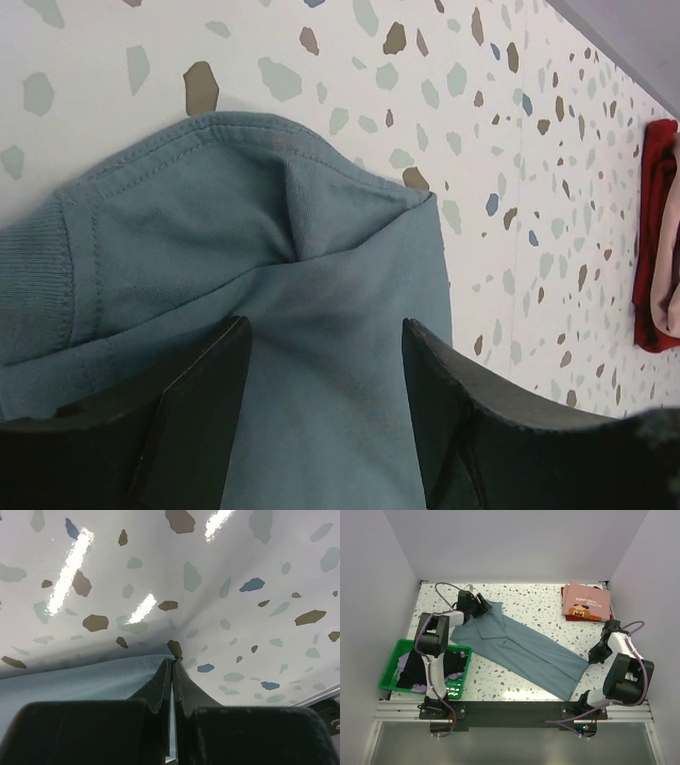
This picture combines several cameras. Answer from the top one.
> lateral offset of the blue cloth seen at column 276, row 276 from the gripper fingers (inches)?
left: 0.7 inches
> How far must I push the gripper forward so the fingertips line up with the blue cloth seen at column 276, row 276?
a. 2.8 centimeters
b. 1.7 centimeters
b
